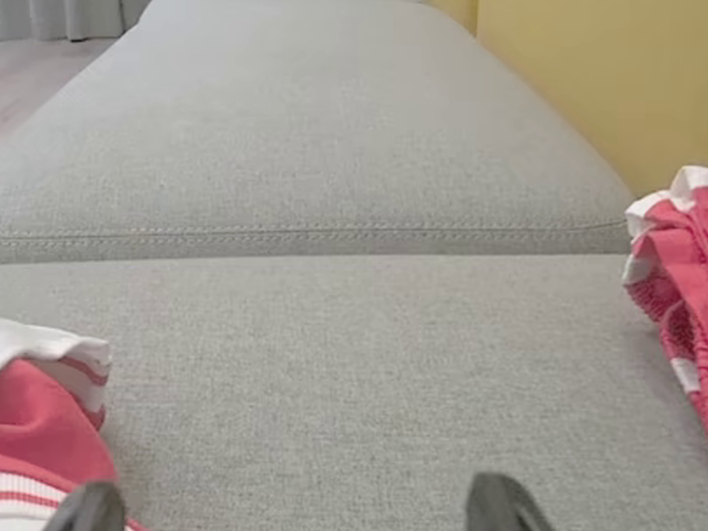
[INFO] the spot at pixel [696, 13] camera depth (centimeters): 68.9
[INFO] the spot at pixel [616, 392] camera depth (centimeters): 31.1
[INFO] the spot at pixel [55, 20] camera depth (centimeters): 361.3
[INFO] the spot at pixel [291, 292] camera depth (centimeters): 39.3
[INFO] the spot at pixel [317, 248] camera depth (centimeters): 60.7
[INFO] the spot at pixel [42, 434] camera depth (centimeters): 19.4
